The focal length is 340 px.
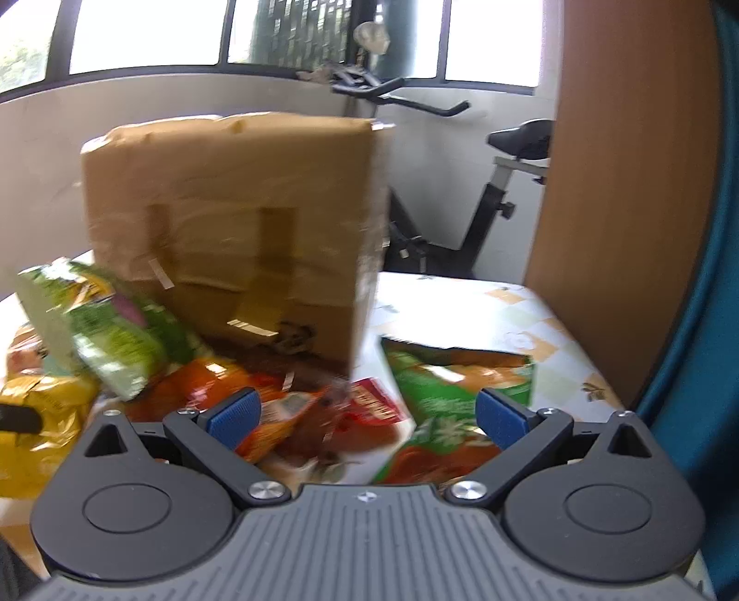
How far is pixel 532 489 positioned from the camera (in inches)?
2.09

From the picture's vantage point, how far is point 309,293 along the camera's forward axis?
9.90 inches

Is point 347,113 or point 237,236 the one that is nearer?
point 237,236

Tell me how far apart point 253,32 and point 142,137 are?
1.58 meters

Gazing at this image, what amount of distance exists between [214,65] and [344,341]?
4.951 feet

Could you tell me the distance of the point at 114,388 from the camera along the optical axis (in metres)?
0.13

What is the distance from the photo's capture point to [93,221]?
0.25m

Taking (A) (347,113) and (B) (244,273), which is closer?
(B) (244,273)

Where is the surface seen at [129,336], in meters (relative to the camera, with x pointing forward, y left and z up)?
(0.150, 0.126, -0.015)

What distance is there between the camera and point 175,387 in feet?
0.61

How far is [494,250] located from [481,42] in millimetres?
948

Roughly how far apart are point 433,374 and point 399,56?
5.926 ft

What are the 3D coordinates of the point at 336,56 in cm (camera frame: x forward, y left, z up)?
(152.7, 17.4, 137.5)

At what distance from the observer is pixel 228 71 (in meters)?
1.16

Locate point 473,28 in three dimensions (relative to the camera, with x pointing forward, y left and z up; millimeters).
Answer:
(1109, -470, 1238)

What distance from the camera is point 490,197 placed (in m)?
0.92

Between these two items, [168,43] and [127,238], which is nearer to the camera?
[127,238]

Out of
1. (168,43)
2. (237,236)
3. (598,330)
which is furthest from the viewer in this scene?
(168,43)

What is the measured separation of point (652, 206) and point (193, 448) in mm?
618

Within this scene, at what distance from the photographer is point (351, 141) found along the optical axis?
20.1 cm

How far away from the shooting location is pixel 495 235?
46.21 inches

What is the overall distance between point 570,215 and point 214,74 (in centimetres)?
131.9

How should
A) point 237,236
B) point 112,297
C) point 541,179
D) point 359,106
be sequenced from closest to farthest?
point 112,297 < point 237,236 < point 541,179 < point 359,106
